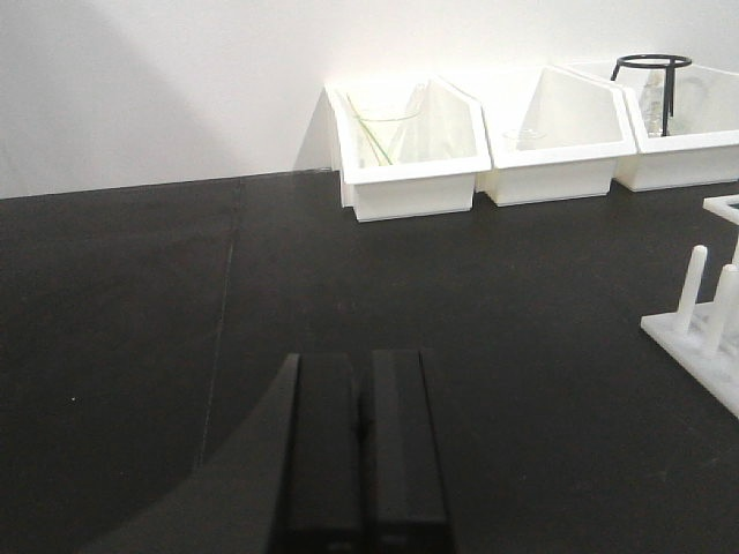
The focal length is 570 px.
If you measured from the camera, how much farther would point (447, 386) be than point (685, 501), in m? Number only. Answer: 0.091
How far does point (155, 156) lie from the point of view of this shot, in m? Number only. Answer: 0.776
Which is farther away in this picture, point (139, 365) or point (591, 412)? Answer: point (139, 365)
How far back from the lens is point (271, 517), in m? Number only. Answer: 0.066
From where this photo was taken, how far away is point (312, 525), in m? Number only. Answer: 0.074
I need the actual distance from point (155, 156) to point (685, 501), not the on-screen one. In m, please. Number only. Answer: 0.703
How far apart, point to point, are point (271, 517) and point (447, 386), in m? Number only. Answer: 0.331
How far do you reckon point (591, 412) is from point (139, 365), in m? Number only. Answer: 0.314
